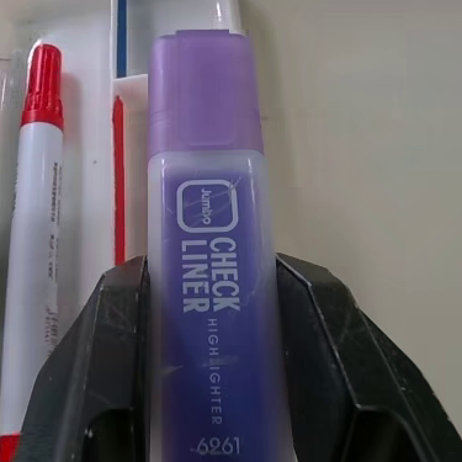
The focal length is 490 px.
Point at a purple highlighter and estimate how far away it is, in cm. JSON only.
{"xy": [223, 456], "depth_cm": 7.7}
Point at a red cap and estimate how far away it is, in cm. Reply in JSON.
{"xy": [42, 99], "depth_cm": 14.7}
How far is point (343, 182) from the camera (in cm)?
13.4
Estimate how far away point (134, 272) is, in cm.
8.9
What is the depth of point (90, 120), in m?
0.158
